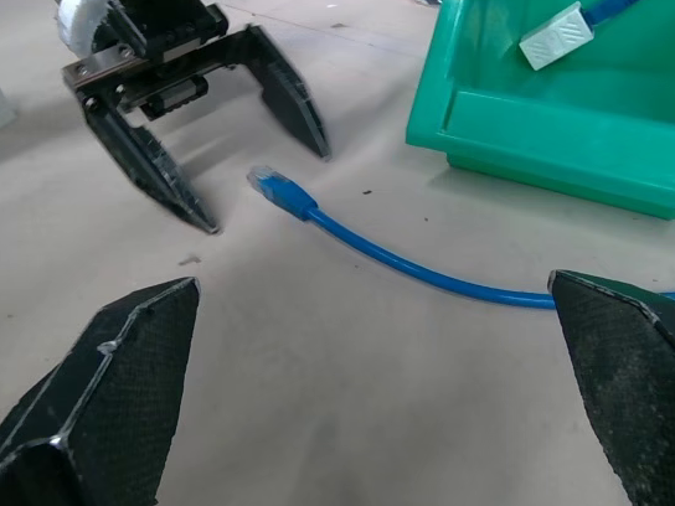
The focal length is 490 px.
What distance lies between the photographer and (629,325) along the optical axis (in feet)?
0.255

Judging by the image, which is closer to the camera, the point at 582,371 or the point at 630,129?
the point at 582,371

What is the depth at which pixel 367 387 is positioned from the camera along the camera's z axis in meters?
0.146

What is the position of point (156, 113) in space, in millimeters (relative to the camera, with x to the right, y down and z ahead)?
(-85, -66, 226)

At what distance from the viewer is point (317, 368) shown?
0.152 meters

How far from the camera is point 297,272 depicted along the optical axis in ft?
0.601

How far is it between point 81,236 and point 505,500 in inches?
7.31

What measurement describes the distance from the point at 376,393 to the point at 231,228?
9.6cm

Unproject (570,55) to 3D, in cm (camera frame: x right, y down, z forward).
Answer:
(12.5, -10.7, 26.0)

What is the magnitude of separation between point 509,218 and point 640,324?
4.87 inches

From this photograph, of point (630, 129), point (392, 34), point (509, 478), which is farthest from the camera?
point (392, 34)

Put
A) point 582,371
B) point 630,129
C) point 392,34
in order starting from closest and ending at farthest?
point 582,371 < point 630,129 < point 392,34

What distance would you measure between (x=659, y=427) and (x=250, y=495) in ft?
0.306

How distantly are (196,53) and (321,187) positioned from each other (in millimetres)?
87

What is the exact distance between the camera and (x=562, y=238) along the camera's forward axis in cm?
18.5

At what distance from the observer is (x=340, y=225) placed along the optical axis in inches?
7.74

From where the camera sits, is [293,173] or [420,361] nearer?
[420,361]

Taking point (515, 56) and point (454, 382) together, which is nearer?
point (454, 382)

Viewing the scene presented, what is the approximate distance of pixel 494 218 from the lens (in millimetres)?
195

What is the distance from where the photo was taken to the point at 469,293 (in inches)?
6.58

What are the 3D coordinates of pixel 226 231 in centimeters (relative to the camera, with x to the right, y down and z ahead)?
(-4.6, -0.9, 20.3)

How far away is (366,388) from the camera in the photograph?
0.478ft

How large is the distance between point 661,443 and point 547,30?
23.9cm
